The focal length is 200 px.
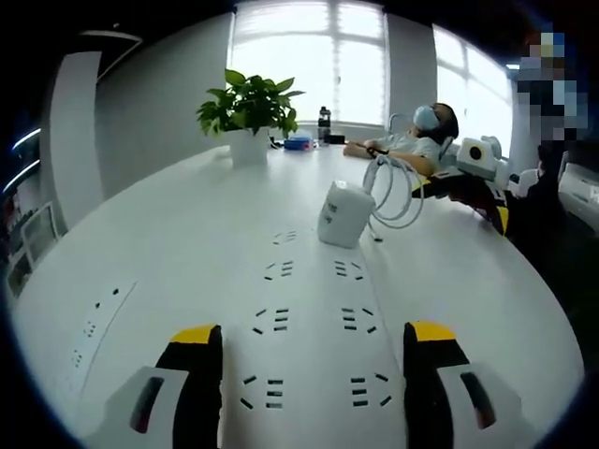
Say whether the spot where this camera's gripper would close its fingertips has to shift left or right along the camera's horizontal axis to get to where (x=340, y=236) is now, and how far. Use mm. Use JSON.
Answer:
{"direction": "right", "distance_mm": 30}

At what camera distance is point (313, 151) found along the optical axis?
33.02 inches

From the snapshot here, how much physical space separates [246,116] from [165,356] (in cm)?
60.9

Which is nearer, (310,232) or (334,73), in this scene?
(310,232)

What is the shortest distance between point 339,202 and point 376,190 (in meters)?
0.28

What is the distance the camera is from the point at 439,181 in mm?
270

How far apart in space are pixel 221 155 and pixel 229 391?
0.99m

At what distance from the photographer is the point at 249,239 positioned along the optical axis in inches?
9.20

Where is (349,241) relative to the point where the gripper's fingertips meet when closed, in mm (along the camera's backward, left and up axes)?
(-46, -39, 44)

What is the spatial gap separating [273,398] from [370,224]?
0.772 feet

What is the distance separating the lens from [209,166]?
0.64 meters

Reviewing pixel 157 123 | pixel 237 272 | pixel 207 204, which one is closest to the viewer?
pixel 237 272

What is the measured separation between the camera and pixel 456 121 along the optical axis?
617 millimetres

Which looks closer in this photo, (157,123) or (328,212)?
(328,212)

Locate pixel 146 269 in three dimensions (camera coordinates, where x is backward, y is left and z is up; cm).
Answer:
(-17.7, 19.4, -4.2)

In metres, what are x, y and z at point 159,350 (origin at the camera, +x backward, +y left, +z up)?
(-0.102, 0.116, -0.090)

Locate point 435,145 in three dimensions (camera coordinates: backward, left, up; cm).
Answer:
(-62.4, -52.1, 36.5)

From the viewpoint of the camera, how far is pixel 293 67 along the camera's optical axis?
1.56m

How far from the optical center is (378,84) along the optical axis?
1.65 meters

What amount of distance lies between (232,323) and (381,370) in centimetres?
11.1

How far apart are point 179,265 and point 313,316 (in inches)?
6.66

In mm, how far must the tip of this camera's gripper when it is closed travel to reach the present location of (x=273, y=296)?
23

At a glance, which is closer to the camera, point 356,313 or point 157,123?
point 356,313

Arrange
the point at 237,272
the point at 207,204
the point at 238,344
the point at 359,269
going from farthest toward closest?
the point at 207,204 → the point at 237,272 → the point at 359,269 → the point at 238,344

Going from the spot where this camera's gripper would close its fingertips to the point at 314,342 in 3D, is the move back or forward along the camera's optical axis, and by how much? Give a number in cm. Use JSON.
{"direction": "back", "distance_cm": 2.9}

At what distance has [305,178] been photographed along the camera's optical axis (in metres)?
0.46

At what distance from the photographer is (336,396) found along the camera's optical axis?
6.8 cm
